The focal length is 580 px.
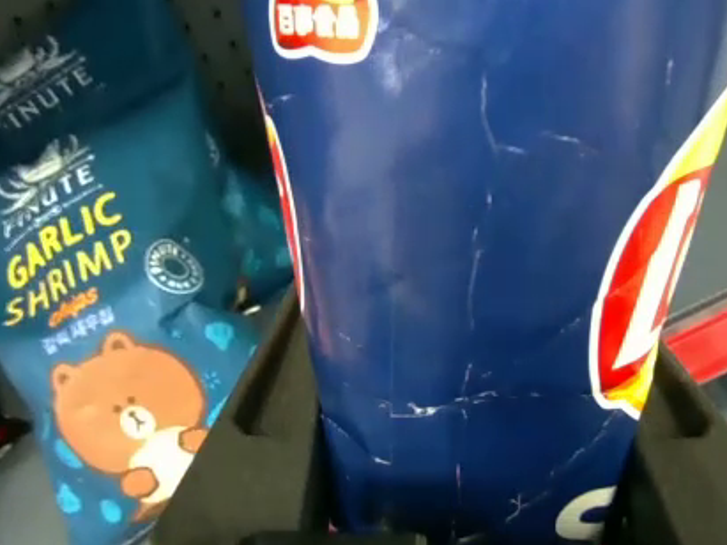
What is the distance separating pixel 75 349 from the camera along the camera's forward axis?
0.32 m

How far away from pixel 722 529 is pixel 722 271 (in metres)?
0.34

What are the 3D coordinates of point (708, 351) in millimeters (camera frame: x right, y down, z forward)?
(208, 47, 326)

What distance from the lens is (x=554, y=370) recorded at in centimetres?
5.4

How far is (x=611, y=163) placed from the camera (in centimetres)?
4.4

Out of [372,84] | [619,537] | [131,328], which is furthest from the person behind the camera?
[131,328]

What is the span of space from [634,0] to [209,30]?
46.9 cm

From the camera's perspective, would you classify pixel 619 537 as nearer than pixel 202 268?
Yes

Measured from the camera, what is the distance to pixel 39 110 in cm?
39.6

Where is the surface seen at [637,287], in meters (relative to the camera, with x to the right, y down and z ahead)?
(0.025, 0.001, 0.051)

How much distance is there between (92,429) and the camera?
0.32m

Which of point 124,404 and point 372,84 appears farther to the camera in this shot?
point 124,404

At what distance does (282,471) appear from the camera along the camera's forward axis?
0.06 metres

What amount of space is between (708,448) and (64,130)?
40.0cm

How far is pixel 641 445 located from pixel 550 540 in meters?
0.02

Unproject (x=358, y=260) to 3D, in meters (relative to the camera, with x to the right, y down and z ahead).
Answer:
(0.000, -0.001, 0.052)

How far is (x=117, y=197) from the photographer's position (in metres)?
0.34

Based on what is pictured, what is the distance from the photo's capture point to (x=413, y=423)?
0.195 feet

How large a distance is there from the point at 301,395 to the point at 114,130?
0.34 m

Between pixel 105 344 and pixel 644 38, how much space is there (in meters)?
0.32

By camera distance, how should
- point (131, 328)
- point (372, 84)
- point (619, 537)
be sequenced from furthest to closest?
point (131, 328), point (619, 537), point (372, 84)

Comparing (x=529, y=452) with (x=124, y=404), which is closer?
(x=529, y=452)

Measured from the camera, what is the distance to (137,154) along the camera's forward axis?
13.79 inches
